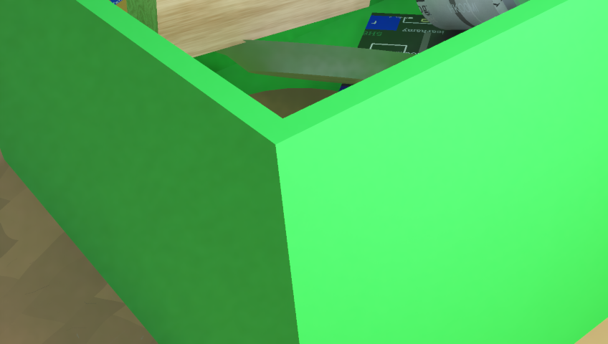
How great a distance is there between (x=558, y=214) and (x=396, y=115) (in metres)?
0.137

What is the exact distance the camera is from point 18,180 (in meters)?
0.612

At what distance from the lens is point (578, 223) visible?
385 mm

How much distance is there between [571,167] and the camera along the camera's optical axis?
0.356 metres

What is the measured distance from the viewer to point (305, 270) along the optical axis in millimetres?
274

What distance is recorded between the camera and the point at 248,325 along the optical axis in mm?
328

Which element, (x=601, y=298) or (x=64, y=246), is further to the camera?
(x=64, y=246)

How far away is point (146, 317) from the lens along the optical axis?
0.468 m

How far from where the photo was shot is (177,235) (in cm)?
35.4

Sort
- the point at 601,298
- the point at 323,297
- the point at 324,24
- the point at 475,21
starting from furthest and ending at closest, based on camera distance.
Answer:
the point at 324,24 > the point at 475,21 > the point at 601,298 > the point at 323,297

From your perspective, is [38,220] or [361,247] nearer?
[361,247]

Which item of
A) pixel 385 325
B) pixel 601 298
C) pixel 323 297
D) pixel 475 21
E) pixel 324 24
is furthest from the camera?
pixel 324 24

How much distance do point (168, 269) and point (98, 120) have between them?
0.077 meters

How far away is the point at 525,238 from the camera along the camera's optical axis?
14.15 inches

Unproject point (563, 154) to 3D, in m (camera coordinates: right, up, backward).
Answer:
(0.110, 0.007, -0.347)

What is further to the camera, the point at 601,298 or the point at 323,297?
the point at 601,298

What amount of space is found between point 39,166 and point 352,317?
0.999 feet

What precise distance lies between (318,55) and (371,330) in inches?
8.52

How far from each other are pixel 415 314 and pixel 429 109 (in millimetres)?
96

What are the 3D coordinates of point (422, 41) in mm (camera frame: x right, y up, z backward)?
(101, 111, -697)

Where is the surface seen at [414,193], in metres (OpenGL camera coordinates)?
(0.039, -0.008, -0.292)

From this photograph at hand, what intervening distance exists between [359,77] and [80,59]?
198mm

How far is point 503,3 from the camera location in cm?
61.2
